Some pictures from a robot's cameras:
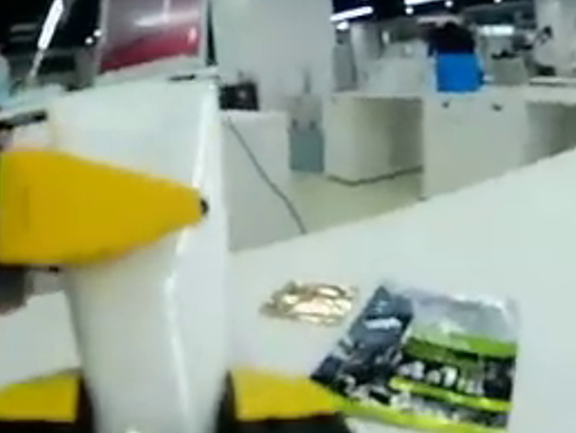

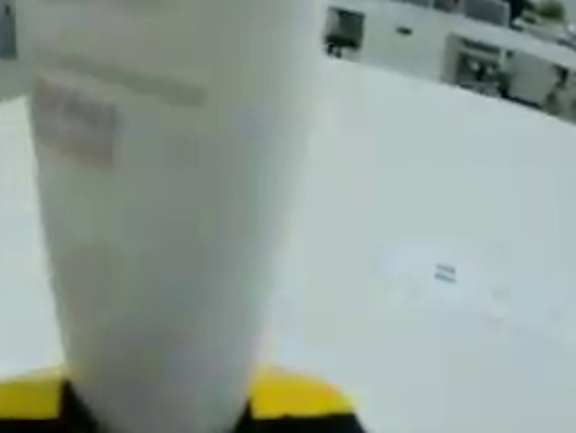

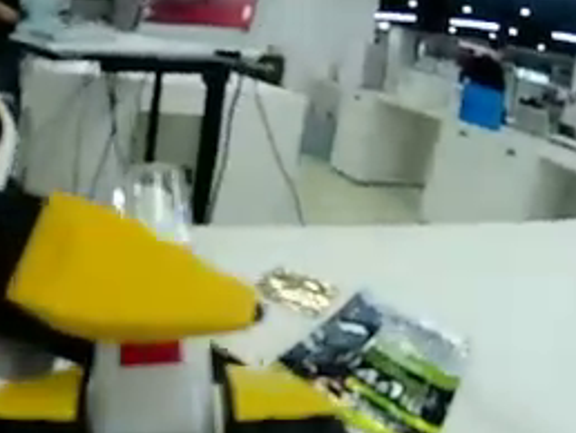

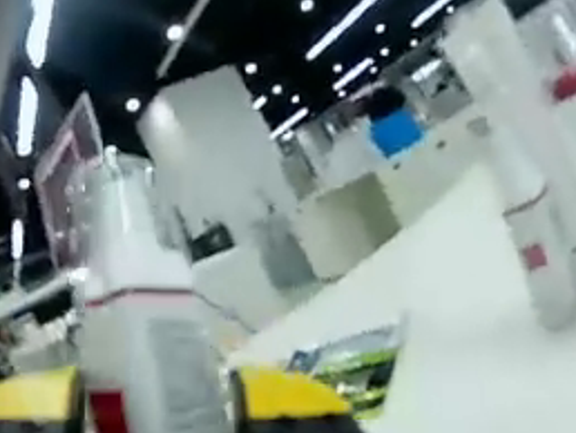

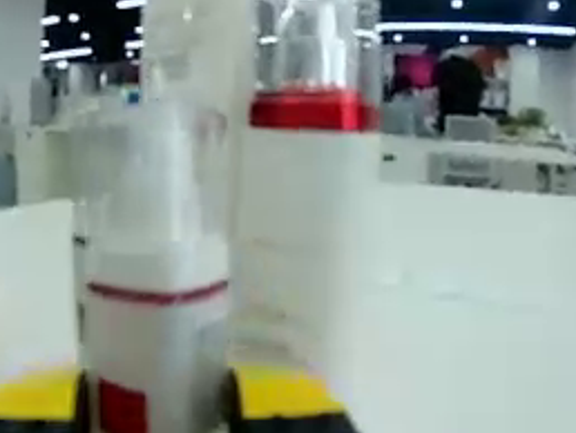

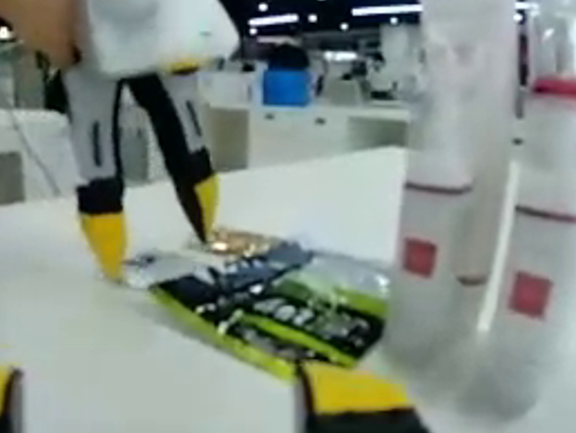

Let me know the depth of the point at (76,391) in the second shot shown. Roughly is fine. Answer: roughly 9 centimeters
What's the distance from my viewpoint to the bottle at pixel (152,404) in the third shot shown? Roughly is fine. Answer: roughly 9 centimeters
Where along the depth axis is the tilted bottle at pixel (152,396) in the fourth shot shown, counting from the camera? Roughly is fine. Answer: roughly 9 centimeters
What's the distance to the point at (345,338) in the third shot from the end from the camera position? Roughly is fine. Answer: roughly 45 centimeters
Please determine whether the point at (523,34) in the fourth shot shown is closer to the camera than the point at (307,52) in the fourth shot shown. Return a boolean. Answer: true
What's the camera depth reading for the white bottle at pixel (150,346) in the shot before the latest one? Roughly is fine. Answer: roughly 9 centimeters
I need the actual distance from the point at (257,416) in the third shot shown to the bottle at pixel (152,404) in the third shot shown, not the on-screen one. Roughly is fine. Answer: roughly 2 centimeters
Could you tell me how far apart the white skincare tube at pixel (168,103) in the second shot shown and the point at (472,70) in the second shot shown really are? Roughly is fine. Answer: roughly 407 centimeters
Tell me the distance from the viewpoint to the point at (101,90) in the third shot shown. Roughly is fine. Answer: roughly 151 centimeters
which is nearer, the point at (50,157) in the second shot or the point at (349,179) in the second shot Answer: the point at (50,157) in the second shot
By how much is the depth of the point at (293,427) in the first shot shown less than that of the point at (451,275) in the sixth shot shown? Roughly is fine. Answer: 11 centimeters
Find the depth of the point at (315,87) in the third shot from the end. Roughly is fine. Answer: roughly 559 centimeters
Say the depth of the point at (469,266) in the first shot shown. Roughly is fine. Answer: roughly 41 centimeters
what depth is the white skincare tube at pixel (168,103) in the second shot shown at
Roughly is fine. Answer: roughly 5 centimeters
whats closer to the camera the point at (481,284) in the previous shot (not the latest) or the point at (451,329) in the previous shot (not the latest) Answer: the point at (451,329) in the previous shot (not the latest)
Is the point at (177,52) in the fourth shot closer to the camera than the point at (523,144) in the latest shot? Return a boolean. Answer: false
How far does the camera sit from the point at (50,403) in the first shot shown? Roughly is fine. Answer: roughly 9 centimeters
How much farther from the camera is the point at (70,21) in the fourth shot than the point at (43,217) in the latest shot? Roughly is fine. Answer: 261 centimeters
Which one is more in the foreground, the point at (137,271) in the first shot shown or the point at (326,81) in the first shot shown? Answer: the point at (137,271) in the first shot shown
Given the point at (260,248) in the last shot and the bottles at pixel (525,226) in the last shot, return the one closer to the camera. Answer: the bottles at pixel (525,226) in the last shot
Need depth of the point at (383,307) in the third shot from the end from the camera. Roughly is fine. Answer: roughly 48 centimeters
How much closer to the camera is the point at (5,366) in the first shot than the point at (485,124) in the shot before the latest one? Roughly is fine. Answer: 315 centimeters
